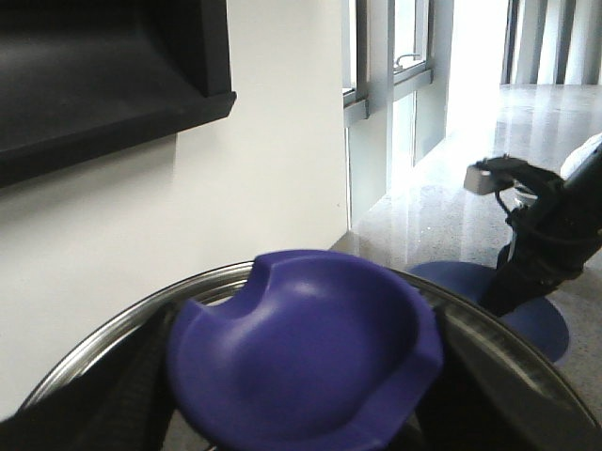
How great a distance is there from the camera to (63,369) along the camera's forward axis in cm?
15.2

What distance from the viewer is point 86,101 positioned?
31.5cm

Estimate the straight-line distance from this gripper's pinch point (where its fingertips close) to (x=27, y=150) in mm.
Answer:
234

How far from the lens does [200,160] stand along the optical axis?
496 millimetres

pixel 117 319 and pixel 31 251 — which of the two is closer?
pixel 117 319

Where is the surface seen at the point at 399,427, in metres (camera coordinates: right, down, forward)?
(0.017, 0.038, 0.080)

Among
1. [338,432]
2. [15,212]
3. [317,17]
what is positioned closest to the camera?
[338,432]

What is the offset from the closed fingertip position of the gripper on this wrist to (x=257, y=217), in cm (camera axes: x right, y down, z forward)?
(-5.8, -1.9, 48.8)

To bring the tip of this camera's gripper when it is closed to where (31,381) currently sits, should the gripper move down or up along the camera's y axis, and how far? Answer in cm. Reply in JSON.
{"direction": "down", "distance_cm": 10.2}

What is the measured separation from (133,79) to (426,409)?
32.5 cm

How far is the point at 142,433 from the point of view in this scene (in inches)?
3.36

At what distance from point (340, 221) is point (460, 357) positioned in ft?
2.492

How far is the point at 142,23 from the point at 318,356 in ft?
1.162

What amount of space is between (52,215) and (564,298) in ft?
2.046

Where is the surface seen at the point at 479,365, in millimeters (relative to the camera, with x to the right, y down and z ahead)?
(32, 29, 85)

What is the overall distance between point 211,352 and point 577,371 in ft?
1.768

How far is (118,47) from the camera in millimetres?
354

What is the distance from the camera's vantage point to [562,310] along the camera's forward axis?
0.610 meters

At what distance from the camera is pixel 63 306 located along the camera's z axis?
0.378m

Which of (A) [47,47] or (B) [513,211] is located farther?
(B) [513,211]

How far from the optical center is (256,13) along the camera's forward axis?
1.770 feet

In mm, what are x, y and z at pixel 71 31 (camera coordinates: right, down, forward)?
(-161, -123, 329)

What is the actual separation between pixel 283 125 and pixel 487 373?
0.567 meters

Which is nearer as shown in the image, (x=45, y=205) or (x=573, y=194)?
(x=45, y=205)

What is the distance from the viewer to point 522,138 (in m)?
1.338

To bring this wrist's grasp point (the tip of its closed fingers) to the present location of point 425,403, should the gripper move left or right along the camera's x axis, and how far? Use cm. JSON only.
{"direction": "right", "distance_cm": 2.7}

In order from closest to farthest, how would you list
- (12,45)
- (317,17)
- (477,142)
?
(12,45), (317,17), (477,142)
